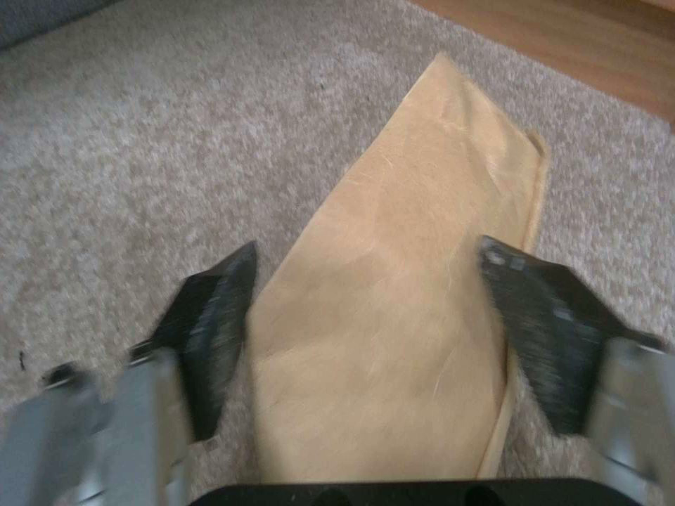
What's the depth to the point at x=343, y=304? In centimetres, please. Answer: 14.3
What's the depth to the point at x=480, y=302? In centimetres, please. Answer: 14.8
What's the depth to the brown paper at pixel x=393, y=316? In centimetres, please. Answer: 14.4
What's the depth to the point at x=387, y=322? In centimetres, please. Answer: 14.3
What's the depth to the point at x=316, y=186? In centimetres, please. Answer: 21.8
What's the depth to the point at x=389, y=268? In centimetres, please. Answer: 15.1
